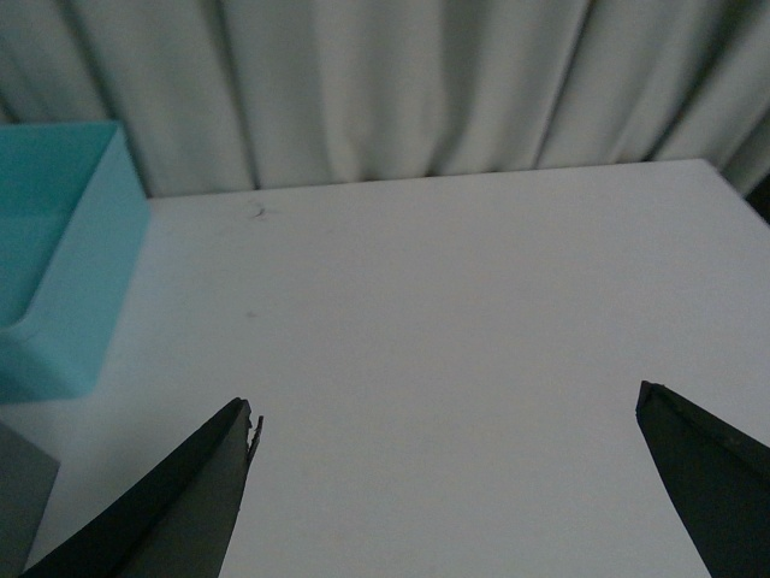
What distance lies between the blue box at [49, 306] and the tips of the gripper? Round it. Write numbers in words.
thirty-two centimetres

